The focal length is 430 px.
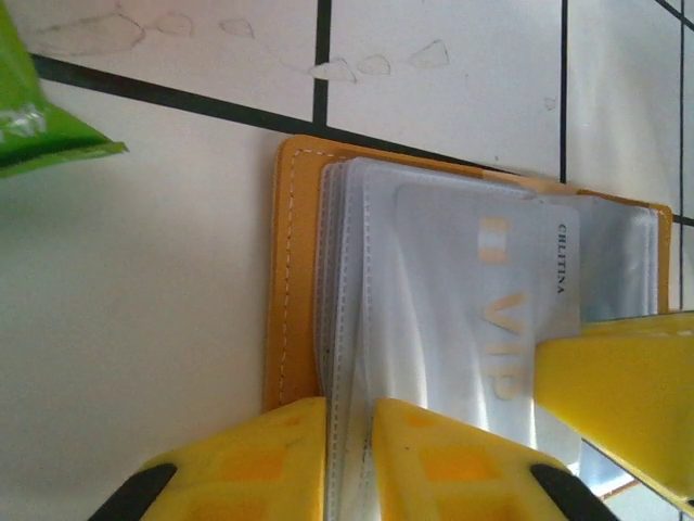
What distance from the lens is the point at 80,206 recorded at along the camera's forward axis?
0.08 meters

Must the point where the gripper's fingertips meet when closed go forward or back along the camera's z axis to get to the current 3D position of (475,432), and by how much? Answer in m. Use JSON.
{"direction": "back", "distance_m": 0.020}

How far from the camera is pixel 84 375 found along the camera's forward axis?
7.6 centimetres

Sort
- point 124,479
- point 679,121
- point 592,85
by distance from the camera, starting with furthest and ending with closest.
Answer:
point 679,121 > point 592,85 > point 124,479

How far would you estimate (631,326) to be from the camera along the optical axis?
0.371ft

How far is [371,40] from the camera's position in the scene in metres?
0.11

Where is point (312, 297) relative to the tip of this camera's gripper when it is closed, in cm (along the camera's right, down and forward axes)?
(-0.9, -2.6, 0.4)

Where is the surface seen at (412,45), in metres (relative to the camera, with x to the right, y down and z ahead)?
(0.019, -0.060, 0.117)

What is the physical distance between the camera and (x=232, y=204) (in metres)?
0.09

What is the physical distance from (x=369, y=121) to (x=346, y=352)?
0.191 feet

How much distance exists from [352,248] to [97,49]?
6.0 centimetres

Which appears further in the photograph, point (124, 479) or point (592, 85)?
point (592, 85)

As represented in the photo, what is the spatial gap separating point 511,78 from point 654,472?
4.57 inches

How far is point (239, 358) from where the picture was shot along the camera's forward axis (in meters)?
0.09

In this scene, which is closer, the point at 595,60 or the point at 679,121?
the point at 595,60

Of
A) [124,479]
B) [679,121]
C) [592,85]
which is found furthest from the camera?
[679,121]

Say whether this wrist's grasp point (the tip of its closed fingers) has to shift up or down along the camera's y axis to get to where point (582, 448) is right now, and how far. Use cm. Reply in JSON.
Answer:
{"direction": "down", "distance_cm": 2.3}

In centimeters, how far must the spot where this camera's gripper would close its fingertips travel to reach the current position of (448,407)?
2.3

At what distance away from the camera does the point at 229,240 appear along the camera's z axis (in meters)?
0.09

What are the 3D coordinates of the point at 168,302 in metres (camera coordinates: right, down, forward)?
(-0.034, 0.008, 0.083)

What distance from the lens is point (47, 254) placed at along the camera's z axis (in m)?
0.07

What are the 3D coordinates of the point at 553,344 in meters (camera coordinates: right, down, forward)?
(0.052, 0.020, 0.107)

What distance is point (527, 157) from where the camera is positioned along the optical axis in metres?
0.14

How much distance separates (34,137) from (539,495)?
8.6cm

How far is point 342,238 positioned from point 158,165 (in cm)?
3.9
